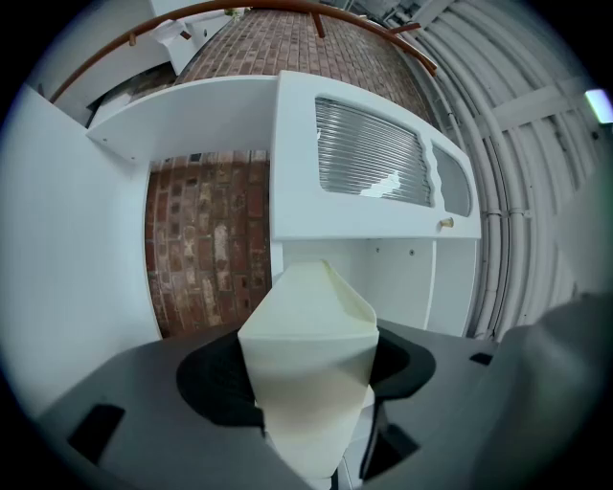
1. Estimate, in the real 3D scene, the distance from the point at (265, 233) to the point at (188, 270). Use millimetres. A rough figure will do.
302
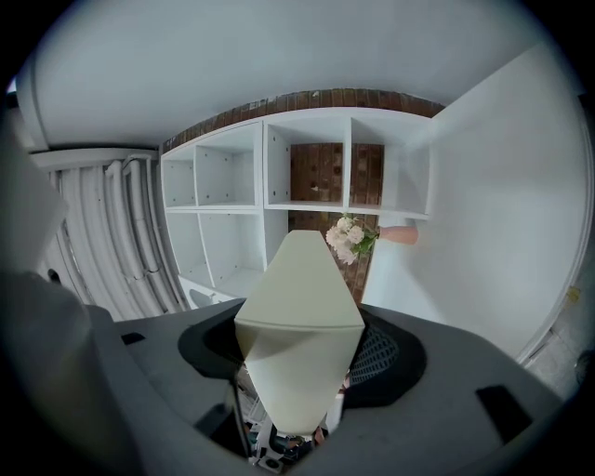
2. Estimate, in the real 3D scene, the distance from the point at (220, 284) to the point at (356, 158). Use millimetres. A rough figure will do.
933
